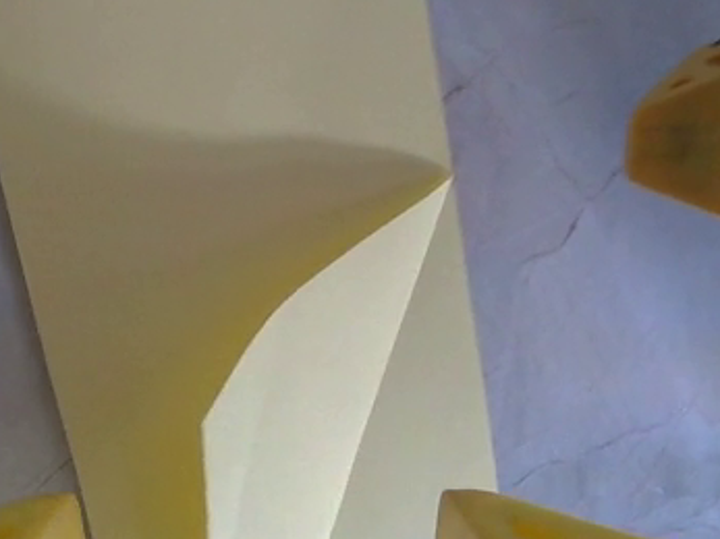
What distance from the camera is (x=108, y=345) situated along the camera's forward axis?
0.386 feet

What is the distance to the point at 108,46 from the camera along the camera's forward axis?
0.374 feet

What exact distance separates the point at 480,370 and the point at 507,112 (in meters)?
0.06

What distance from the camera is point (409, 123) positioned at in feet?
0.53

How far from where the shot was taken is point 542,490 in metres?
0.20

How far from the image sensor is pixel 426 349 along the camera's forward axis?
0.17 m

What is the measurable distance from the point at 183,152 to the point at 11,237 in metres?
0.03

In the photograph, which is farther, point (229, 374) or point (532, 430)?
point (532, 430)

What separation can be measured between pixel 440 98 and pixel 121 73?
74 millimetres

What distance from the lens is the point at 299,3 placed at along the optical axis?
0.14 metres

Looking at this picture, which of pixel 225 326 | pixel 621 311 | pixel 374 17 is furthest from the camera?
pixel 621 311

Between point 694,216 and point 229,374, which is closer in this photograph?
point 229,374

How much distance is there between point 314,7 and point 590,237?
0.10 m

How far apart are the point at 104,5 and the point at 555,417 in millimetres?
146

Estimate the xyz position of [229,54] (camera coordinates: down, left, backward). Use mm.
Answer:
(-35, 21, -130)

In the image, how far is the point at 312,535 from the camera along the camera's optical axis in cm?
15.0

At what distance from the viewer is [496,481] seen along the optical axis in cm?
19.2

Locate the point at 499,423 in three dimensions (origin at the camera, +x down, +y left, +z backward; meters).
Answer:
(0.035, -0.031, -0.191)

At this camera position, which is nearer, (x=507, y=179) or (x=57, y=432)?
(x=57, y=432)

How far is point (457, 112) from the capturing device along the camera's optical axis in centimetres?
17.3

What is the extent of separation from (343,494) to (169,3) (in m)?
0.09

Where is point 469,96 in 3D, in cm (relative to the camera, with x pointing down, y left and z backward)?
(-3.7, -2.3, -17.6)

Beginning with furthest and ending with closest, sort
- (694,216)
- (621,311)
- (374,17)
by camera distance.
(694,216)
(621,311)
(374,17)
